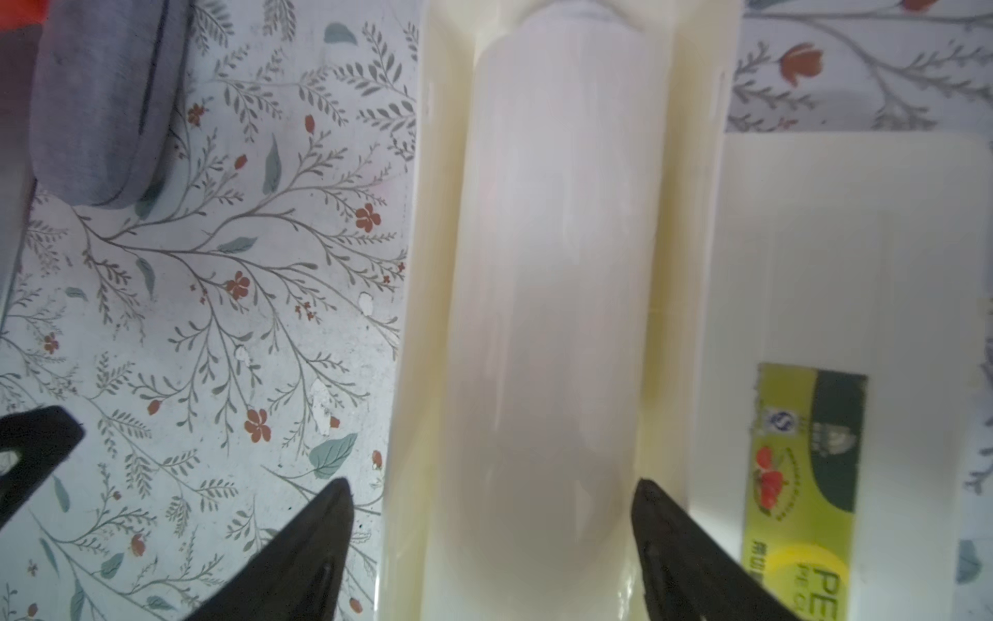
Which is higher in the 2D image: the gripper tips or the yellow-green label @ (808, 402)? The yellow-green label @ (808, 402).
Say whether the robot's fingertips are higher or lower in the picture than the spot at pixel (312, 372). Lower.
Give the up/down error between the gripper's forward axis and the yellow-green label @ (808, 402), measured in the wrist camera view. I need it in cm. 1.4 centimetres up.
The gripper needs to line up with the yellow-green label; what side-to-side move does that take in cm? 9.8 centimetres right.
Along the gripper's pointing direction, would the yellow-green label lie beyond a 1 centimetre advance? Yes.
